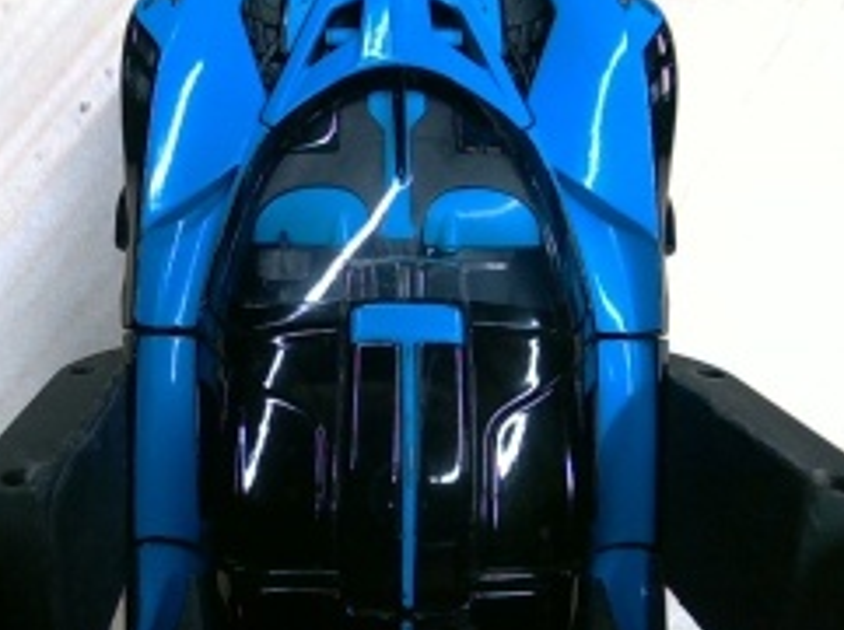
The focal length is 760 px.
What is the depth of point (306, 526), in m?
0.07
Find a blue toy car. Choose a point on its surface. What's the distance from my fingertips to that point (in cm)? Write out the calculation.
Where the fingertips would meet: at (383, 397), depth ≈ 11.4 cm
Blue toy car: at (397, 222), depth ≈ 7.8 cm
Forward = object depth - fingertip depth = 7.8 - 11.4 = -3.6 cm
Right of the fingertips ≈ -0.2 cm
Down from the fingertips ≈ -2.0 cm
Distance = √(forward² + right² + down²) = √((-3.6)² + (-0.2)² + (-2.0)²) = 4.1 cm
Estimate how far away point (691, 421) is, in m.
0.08
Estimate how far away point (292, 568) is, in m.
0.07
